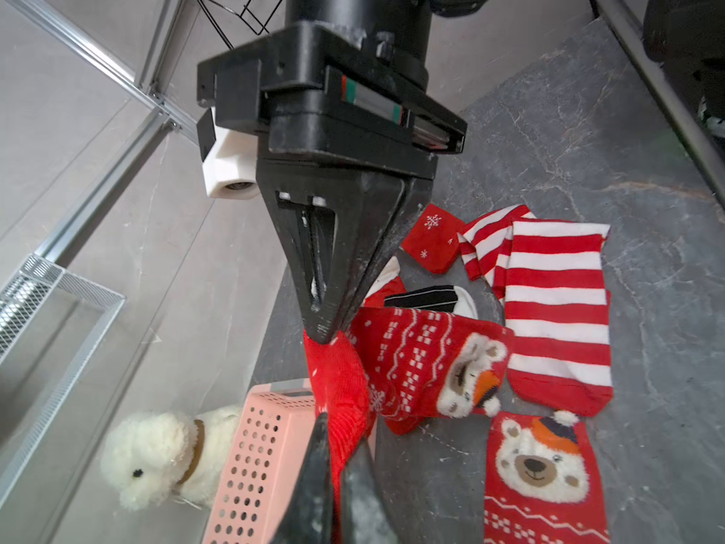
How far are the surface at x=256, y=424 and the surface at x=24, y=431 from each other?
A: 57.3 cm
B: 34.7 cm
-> B: 34.7 cm
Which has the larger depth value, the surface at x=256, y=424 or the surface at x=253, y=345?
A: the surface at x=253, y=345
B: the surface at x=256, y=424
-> A: the surface at x=253, y=345
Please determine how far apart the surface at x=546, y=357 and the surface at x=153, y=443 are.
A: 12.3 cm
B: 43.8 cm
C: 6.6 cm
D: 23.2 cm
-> B: 43.8 cm
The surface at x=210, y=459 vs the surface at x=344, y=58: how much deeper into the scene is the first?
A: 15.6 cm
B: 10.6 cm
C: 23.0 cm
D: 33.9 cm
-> D: 33.9 cm
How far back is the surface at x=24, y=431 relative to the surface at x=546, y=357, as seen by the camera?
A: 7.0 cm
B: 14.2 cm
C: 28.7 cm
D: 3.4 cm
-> B: 14.2 cm
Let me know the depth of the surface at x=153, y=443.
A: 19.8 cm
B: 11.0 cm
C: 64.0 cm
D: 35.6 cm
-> D: 35.6 cm
